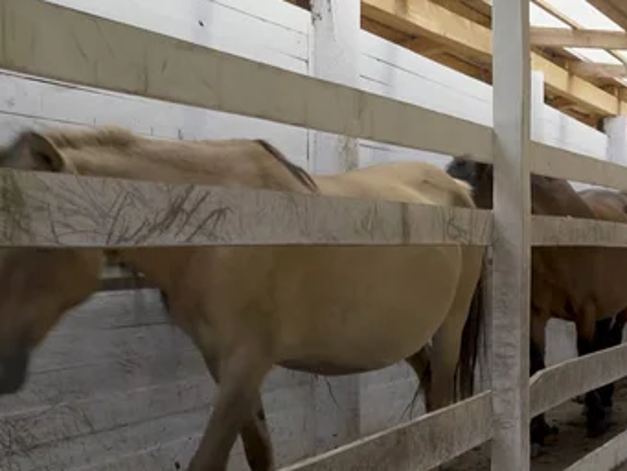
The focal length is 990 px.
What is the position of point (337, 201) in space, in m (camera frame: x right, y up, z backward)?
(0.05, 0.07, -2.17)

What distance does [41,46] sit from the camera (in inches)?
57.6

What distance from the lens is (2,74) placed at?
2.97 meters

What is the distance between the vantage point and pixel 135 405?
3415mm

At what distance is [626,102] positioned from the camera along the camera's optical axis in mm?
10167

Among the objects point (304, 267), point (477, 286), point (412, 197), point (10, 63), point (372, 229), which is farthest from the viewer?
point (477, 286)

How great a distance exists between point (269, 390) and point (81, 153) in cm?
210

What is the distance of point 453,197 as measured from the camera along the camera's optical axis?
4033mm

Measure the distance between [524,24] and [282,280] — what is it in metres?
1.10

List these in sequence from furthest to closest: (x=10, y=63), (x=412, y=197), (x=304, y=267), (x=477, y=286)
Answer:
(x=477, y=286) > (x=412, y=197) > (x=304, y=267) > (x=10, y=63)

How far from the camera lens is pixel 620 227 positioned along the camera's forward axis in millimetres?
4227

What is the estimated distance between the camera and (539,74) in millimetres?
7420

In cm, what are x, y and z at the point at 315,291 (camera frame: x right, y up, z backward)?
(1, -17, -300)

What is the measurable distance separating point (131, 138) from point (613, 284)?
4.12m

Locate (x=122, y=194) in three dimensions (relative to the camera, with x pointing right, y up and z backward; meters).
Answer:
(-0.30, 0.06, -1.56)

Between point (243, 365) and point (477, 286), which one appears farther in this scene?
point (477, 286)

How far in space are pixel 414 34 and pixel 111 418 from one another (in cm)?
374

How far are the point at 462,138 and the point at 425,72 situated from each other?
3.21 meters

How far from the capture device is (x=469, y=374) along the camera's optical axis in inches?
163

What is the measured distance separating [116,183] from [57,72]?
19 cm

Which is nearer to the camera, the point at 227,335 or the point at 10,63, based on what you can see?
the point at 10,63

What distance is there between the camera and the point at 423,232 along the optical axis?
2561mm

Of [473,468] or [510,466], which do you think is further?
[473,468]
